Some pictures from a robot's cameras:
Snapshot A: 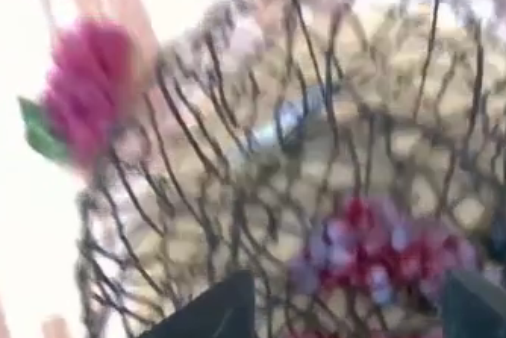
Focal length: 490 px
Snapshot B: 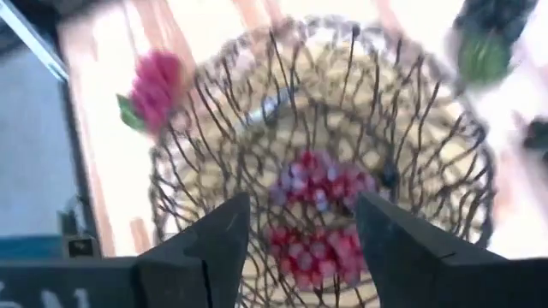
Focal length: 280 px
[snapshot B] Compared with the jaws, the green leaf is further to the left in the image.
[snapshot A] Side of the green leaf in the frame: left.
